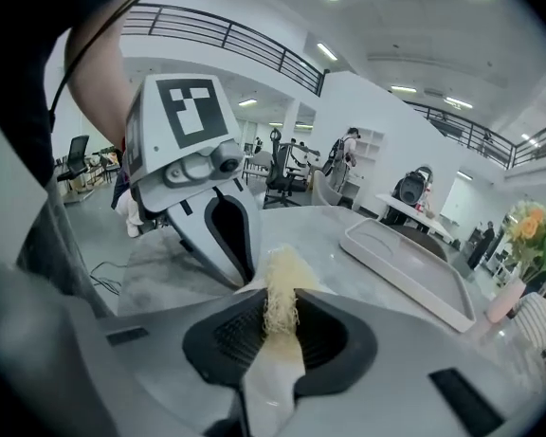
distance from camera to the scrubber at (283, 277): 11.6 centimetres
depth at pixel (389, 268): 19.2 centimetres
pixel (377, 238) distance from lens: 30.8 centimetres
